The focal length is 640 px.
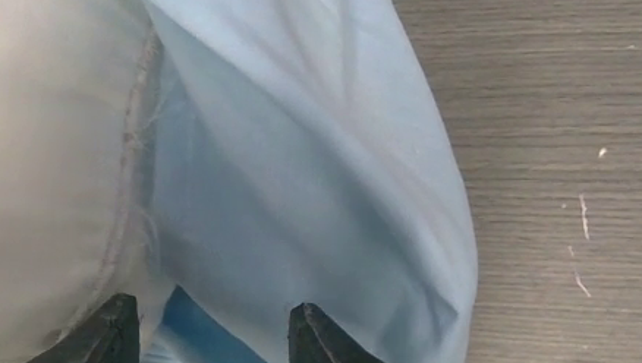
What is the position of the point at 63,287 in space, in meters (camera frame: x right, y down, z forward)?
(-0.053, 0.022, 0.124)

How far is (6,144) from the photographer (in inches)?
4.52

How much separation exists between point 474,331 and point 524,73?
10.3 cm

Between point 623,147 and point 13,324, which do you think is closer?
point 13,324

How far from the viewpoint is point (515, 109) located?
26.5cm

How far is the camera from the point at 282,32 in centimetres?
14.6

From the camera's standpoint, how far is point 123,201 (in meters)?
0.14

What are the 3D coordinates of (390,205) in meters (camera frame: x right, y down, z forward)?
(0.015, 0.006, 0.149)

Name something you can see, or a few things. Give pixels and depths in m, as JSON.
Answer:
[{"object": "loose blue pillowcase", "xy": [299, 160], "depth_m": 0.148}]

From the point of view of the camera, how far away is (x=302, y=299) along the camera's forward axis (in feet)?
0.51

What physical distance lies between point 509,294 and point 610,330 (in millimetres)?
37

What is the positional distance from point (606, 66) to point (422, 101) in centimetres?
12.2

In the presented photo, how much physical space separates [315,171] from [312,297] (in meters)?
0.03

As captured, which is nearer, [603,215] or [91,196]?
[91,196]

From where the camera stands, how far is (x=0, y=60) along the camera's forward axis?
11.6 cm

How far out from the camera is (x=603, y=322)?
249 mm

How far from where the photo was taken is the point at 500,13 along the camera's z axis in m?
0.27
